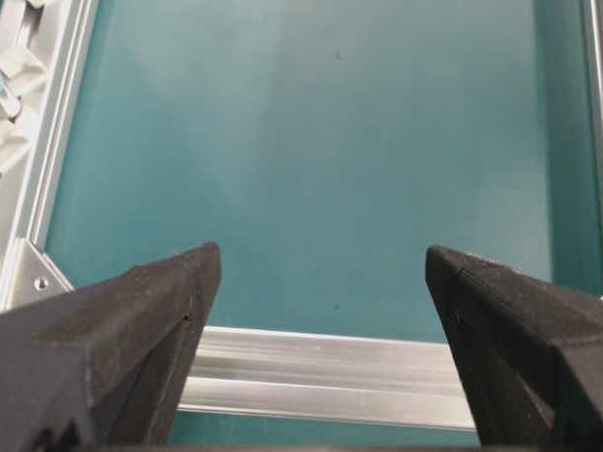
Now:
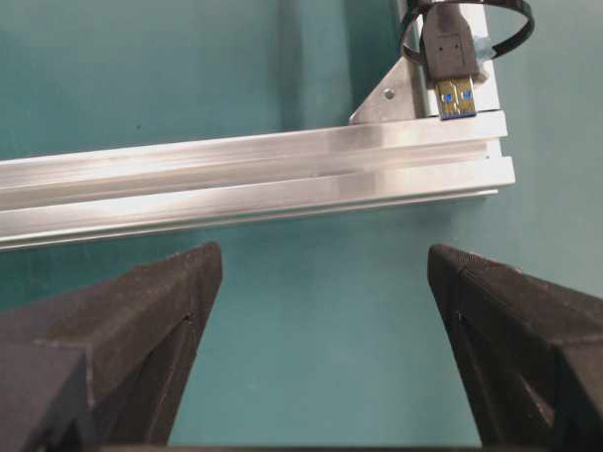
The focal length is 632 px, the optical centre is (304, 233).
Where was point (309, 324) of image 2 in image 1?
out of view
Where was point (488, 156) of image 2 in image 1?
out of view
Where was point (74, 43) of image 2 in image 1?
[285, 214]
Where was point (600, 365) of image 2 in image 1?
on the gripper
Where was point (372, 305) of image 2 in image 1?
out of view
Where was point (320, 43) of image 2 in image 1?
[524, 251]
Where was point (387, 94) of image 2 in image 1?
hidden
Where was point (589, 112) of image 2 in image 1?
out of view
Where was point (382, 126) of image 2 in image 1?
hidden
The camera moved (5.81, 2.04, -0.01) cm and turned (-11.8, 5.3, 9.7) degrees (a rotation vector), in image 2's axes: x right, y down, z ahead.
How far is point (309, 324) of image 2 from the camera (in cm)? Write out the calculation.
In image 1: out of view, so can't triangulate
Estimated depth ≈ 25.9 cm
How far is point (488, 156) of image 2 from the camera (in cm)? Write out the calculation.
In image 1: out of view, so can't triangulate
Estimated depth ≈ 25.3 cm
